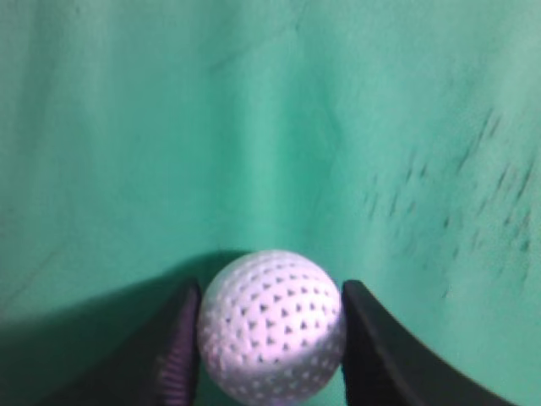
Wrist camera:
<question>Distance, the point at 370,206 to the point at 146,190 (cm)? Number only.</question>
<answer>7.6</answer>
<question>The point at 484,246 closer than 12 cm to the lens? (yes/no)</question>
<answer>No</answer>
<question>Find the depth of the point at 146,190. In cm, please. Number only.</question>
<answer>13.8</answer>
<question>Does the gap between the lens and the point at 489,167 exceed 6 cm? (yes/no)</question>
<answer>Yes</answer>
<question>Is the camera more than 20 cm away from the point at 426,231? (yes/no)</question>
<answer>No</answer>
